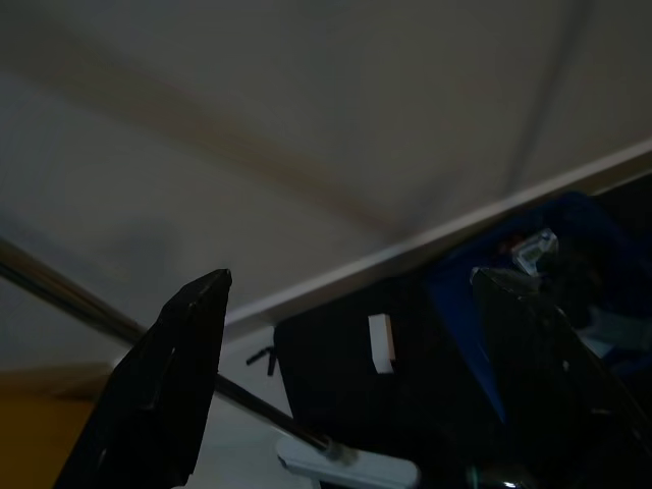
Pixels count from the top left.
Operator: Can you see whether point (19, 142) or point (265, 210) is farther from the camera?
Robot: point (265, 210)
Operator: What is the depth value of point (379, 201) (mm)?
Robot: 520
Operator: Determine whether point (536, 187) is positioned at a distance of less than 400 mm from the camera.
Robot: No
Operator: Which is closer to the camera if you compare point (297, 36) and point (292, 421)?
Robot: point (297, 36)
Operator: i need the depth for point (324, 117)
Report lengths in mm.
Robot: 368
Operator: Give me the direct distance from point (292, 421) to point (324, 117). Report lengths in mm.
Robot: 328
